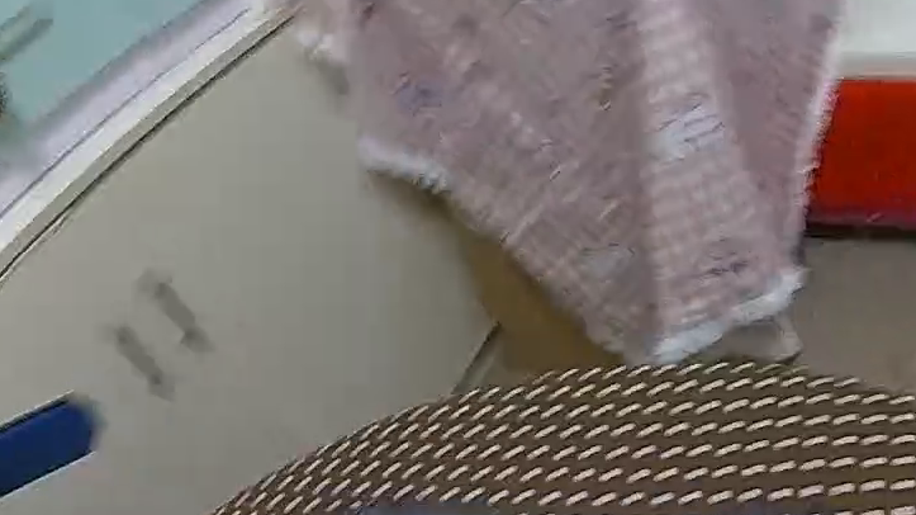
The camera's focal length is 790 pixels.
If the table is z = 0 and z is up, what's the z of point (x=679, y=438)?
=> It's 0.0 cm up.
